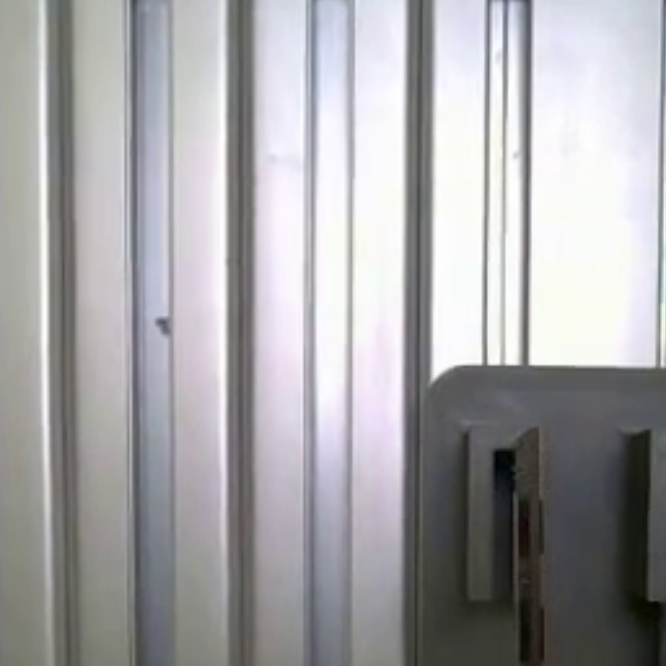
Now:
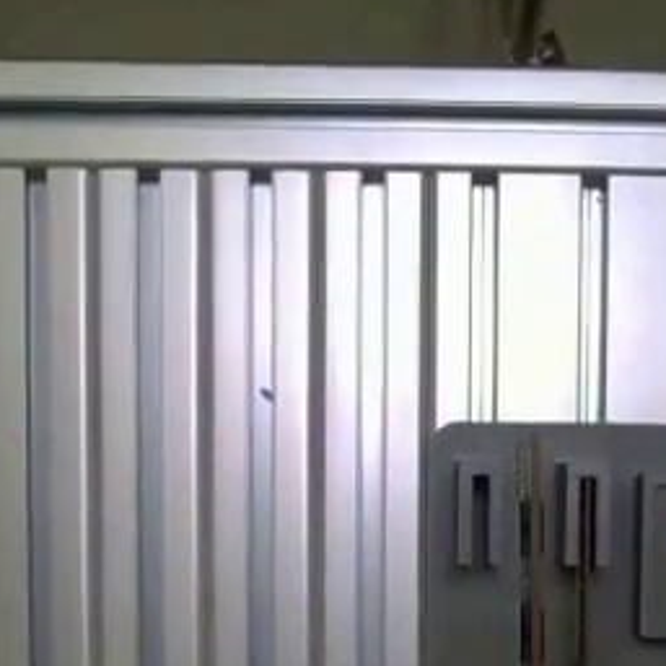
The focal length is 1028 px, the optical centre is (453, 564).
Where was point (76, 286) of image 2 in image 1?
out of view
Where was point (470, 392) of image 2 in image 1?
[485, 318]
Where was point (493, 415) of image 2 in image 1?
[523, 356]
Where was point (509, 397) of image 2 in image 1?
[546, 328]
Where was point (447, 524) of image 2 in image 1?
[448, 529]
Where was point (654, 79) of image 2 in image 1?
out of view
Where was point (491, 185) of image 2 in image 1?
out of view
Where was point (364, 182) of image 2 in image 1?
out of view
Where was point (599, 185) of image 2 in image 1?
out of view
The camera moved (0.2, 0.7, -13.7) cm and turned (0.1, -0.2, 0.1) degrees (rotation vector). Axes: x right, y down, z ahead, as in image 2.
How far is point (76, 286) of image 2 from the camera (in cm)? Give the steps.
In image 1: out of view, so can't triangulate
Depth by eye ≈ 36.0 cm
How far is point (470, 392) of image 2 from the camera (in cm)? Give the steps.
In image 1: (485, 318)
Lens distortion: small
With the camera's turn undone = (485, 318) rotated by (-0.1, 0.2, -0.1) degrees = (488, 320)
Disparity in y = 320 - 392 = -72 px
Pixels from centre = 320 - 564 = -244 px
Depth = (focal length * move down - pixels from centre * move ahead) / disparity = (1028 * 0.7 - (-244) * (-13.7)) / (-72) = (719.6 - 3342.8) / (-72) = -2623.2 / (-72) = 36.4 cm
